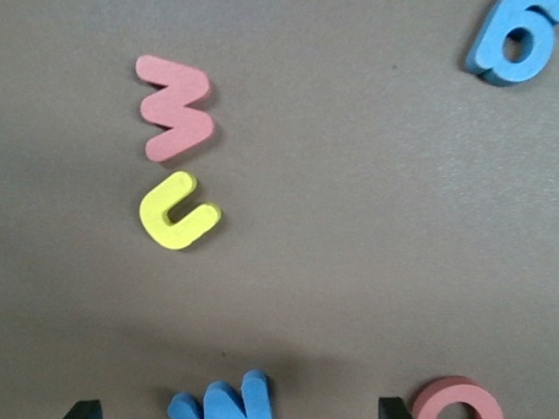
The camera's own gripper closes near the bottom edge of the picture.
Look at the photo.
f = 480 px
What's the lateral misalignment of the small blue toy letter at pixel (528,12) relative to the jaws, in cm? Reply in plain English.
The lateral offset of the small blue toy letter at pixel (528,12) from the gripper fingertips is 9.6 centimeters to the right.
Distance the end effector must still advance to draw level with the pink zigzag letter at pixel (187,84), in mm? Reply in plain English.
The along-axis distance from the fingertips to the pink zigzag letter at pixel (187,84) works out to 11 millimeters.
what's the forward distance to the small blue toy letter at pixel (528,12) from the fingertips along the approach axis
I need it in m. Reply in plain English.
The forward offset of the small blue toy letter at pixel (528,12) from the gripper's fingertips along the approach axis is 0.008 meters.
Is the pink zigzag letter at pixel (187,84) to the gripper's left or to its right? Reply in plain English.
To grasp the pink zigzag letter at pixel (187,84), the jaws have to slide left.
